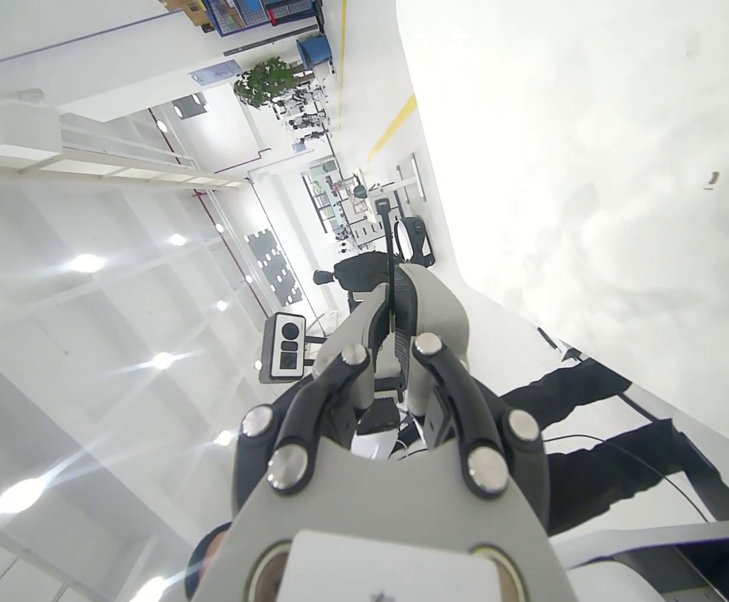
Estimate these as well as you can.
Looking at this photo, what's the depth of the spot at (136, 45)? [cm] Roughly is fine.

Around 373 centimeters.

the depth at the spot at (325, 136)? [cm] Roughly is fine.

595 centimeters or so.

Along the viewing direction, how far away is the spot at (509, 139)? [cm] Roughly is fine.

Somewhere near 29 centimeters.

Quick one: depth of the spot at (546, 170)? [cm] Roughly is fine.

It's about 26 centimeters away.

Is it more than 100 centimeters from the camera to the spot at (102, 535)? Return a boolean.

true

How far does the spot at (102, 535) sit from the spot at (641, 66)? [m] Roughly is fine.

Somewhere around 5.32 meters.

